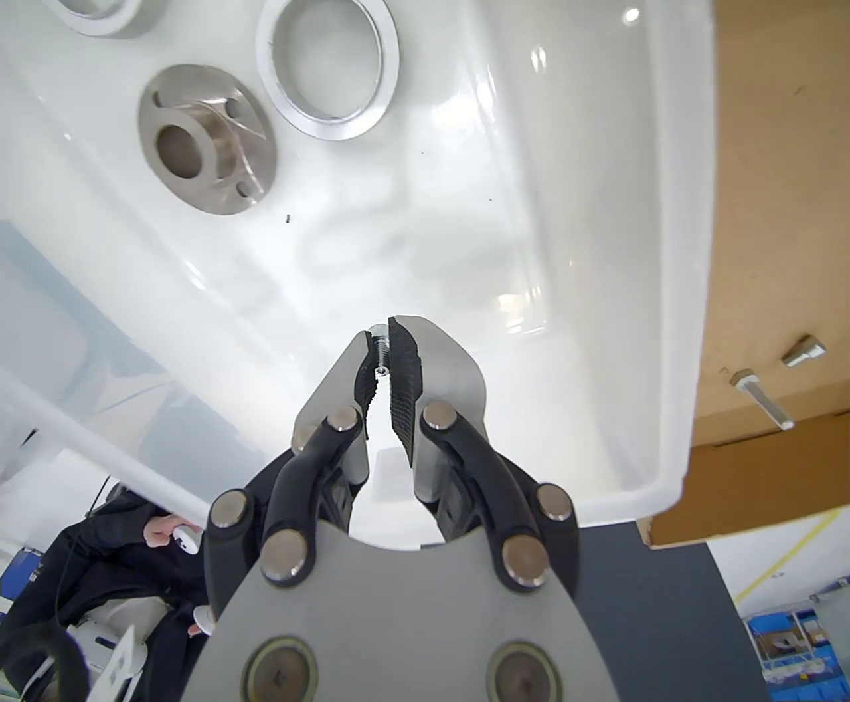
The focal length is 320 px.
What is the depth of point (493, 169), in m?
0.13
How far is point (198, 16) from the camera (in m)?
0.10
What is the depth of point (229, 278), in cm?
17.6
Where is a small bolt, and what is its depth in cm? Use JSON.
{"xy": [380, 352], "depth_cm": 12.5}
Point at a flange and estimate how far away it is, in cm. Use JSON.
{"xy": [205, 138], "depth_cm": 11.1}
